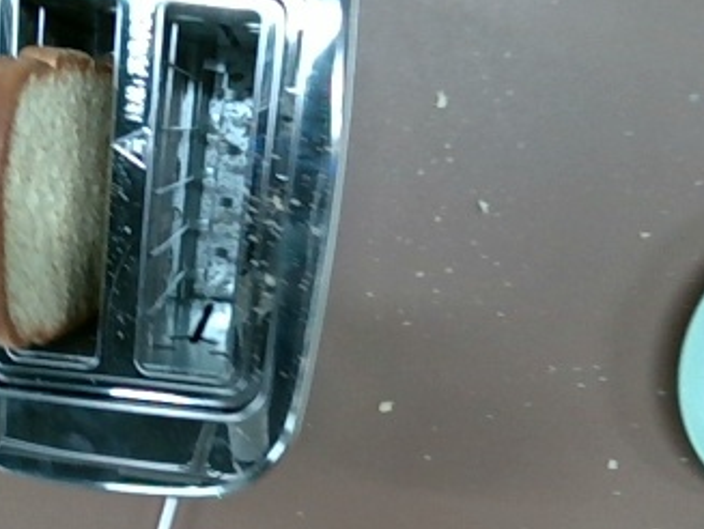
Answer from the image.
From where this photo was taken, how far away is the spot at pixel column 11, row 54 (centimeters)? 29.8cm
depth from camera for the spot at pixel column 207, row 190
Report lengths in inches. 13.1in
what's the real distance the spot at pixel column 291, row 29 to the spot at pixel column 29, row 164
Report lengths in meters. 0.104m
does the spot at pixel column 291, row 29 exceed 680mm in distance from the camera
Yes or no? no
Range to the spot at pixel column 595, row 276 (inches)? 20.4in
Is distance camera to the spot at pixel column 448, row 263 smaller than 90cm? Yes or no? yes
